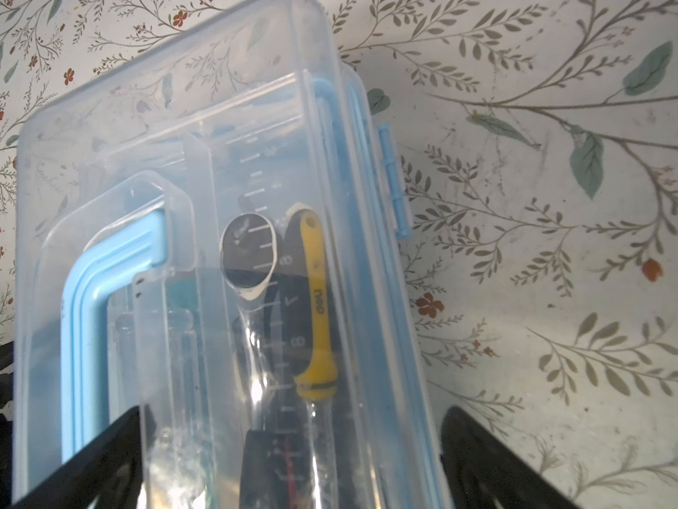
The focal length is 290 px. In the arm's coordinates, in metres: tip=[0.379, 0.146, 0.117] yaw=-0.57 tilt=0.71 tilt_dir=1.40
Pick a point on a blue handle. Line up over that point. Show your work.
Blue handle: pixel (107, 266)
Going straight down, the gripper lands at: (345, 366)
Offset right in the picture ≈ -0.063 m
Offset up in the picture ≈ 0.049 m
Picture right, in the arm's axes = (cos(yaw), sin(yaw)) = (cos(-0.57), sin(-0.57)) = (0.842, -0.540)
Picture up, in the arm's axes = (-sin(yaw), cos(yaw)) = (0.540, 0.842)
Move = offset right × picture right + offset up × picture up = -0.063 × (0.842, -0.540) + 0.049 × (0.540, 0.842) = (-0.027, 0.075) m
Target = tip + move = (0.379, 0.146) + (-0.027, 0.075) = (0.352, 0.221) m
Length of the move = √((-0.027)² + 0.075²) = 0.080 m
Lined up before the move (within 0.02 m)? 0.080 ≥ 0.02, so no
